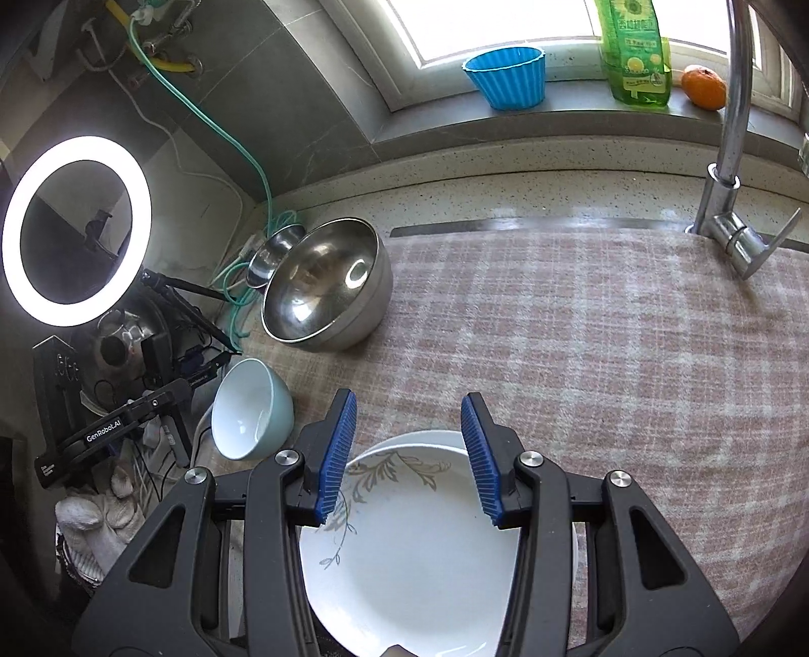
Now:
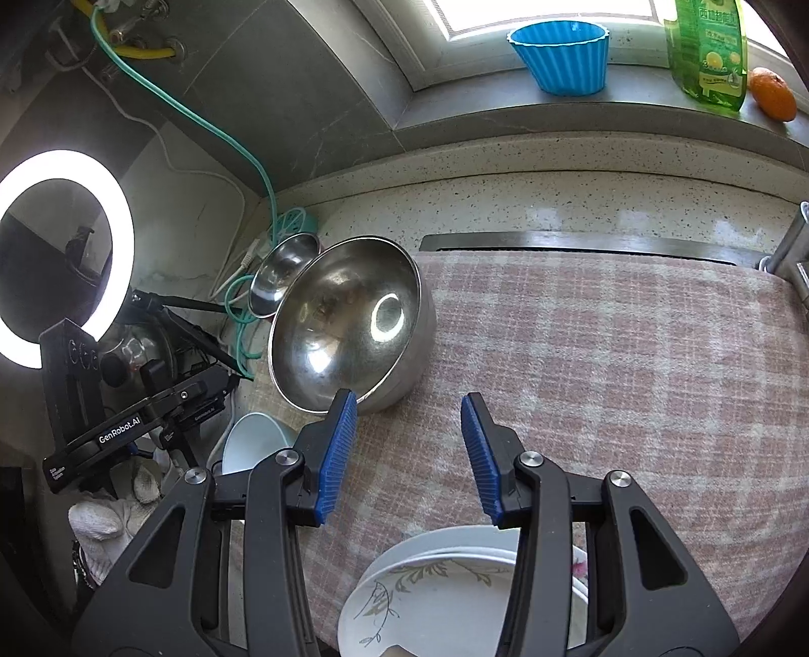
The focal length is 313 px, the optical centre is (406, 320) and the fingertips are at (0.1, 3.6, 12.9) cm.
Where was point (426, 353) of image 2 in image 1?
[385, 306]
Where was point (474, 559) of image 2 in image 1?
[415, 449]
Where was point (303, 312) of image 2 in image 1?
[293, 272]
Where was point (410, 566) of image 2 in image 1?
[364, 465]
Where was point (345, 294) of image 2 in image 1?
[326, 263]
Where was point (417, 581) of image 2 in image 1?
[371, 489]
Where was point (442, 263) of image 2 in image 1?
[403, 244]
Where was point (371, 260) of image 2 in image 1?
[347, 236]
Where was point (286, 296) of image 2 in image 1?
[279, 267]
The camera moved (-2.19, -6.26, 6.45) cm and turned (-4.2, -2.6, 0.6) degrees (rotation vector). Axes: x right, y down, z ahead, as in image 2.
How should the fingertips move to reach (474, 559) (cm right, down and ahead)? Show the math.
Same point in image 1: (415, 449)
Lens distortion: too large to triangulate
Estimated depth ~ 13.1 cm
Right of the camera ~ 3.7 cm
Down from the camera ~ 13.2 cm
From the fingertips = (right, down, depth) - fingertips = (3.7, 13.2, 13.1) - (0.1, 3.6, 12.9) = (3.6, 9.6, 0.2) cm
Between the fingers? no
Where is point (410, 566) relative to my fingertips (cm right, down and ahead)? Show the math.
Same point in image 1: (364, 465)
Lens distortion: too large to triangulate
Estimated depth ~ 14.6 cm
Right of the camera ~ 0.3 cm
Down from the camera ~ 15.0 cm
From the fingertips = (right, down, depth) - fingertips = (0.3, 15.0, 14.6) - (0.1, 3.6, 12.9) = (0.2, 11.4, 1.7) cm
Between the fingers? no
